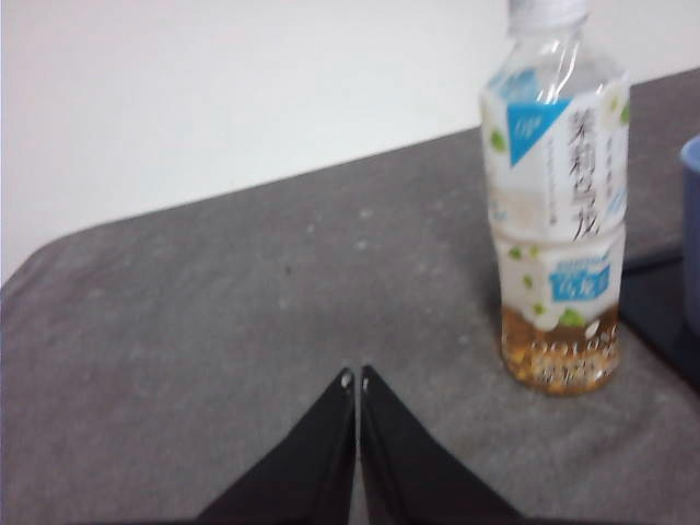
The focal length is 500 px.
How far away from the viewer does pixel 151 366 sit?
1.287 feet

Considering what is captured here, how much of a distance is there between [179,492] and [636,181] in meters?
0.467

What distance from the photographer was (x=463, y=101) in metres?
0.680

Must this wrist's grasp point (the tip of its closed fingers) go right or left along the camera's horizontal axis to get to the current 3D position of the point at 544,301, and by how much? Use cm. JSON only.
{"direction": "right", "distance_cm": 9.1}

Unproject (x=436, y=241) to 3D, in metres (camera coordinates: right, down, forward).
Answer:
(0.073, -0.021, 0.463)

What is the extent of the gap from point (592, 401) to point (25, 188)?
718 millimetres

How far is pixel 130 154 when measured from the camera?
26.14 inches

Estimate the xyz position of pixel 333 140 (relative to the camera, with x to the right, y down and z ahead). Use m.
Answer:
(-0.035, -0.169, 0.685)

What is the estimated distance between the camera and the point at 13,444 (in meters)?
0.350

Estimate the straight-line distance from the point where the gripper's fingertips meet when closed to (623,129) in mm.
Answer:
162

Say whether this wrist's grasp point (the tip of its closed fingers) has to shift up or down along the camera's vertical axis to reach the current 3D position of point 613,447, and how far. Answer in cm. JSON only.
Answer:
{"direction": "down", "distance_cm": 6.3}

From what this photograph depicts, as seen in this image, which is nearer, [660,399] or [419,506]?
[419,506]

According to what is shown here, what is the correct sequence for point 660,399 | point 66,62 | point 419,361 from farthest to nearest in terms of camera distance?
1. point 66,62
2. point 419,361
3. point 660,399

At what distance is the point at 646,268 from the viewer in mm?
353

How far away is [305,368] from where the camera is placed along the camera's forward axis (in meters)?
0.351

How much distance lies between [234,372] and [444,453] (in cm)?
30.5

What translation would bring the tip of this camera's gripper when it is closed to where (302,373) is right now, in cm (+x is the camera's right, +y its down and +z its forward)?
(-4.0, 4.8, 22.5)

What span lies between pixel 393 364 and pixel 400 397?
0.031m

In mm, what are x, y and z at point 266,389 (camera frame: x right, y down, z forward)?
(-63, 87, 341)

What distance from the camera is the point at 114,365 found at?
40.5cm

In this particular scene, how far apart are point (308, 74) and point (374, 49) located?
90 millimetres

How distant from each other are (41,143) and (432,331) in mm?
583

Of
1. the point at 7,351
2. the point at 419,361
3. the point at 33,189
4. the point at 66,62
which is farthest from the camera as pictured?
the point at 33,189

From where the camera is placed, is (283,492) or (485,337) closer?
(283,492)

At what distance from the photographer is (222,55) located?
61.9 cm

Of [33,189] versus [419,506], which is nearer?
[419,506]

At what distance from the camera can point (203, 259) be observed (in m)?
0.539
